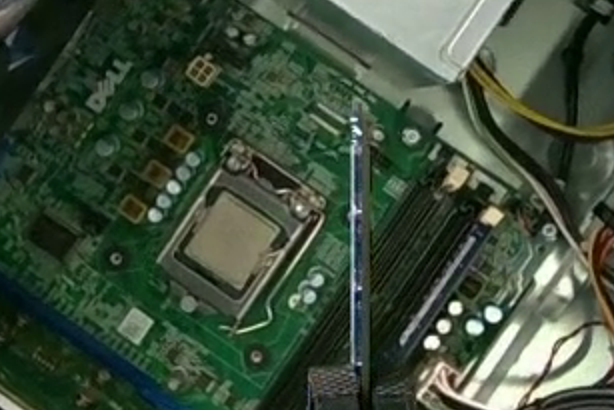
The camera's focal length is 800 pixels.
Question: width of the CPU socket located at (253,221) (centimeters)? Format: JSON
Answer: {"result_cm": 5}

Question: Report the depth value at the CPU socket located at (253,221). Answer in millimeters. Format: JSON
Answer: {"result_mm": 342}

